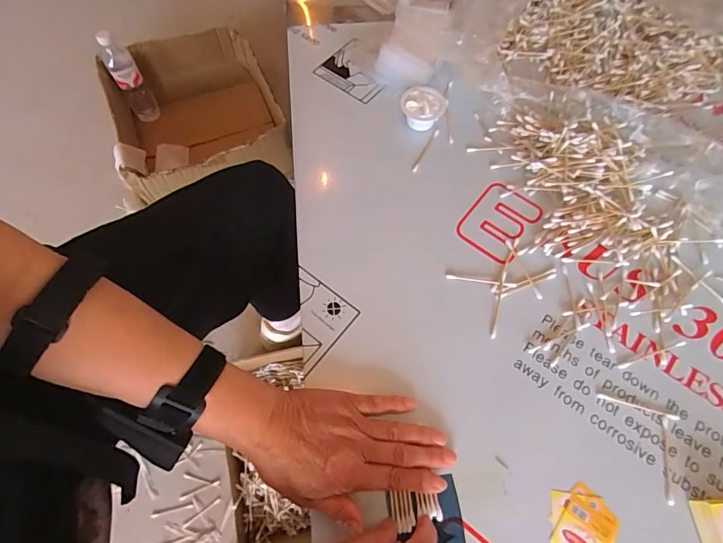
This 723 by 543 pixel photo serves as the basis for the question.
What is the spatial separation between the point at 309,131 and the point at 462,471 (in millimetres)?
409

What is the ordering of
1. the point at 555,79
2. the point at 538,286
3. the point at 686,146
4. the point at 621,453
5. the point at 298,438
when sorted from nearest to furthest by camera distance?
the point at 298,438 → the point at 621,453 → the point at 538,286 → the point at 686,146 → the point at 555,79

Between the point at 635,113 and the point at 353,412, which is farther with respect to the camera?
the point at 635,113

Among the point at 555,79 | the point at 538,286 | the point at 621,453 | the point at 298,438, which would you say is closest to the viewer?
the point at 298,438

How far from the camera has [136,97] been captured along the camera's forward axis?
103.9 centimetres

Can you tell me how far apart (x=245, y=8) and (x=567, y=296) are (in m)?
1.457

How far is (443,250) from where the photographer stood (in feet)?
1.483

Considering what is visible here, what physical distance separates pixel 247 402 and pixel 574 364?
0.302m

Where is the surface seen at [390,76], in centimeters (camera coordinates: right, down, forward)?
(3.7, -24.9, 53.0)

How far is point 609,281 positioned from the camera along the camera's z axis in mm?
435

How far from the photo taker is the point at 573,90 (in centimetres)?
51.8

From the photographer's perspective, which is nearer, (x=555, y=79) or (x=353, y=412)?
(x=353, y=412)

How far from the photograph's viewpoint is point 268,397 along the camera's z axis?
13.54 inches

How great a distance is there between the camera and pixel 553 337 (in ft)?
1.348

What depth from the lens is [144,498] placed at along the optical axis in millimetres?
740

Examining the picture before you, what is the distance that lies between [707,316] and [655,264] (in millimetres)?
68

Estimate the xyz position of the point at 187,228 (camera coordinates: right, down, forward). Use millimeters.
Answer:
(-186, -46, 446)

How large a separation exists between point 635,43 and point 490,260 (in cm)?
40.2

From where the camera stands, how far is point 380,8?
59.5cm

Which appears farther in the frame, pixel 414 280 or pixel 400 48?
pixel 400 48

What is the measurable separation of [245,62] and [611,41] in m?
0.857

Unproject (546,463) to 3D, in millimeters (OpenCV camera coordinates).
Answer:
(162, 168, 368)

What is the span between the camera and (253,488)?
0.708 meters
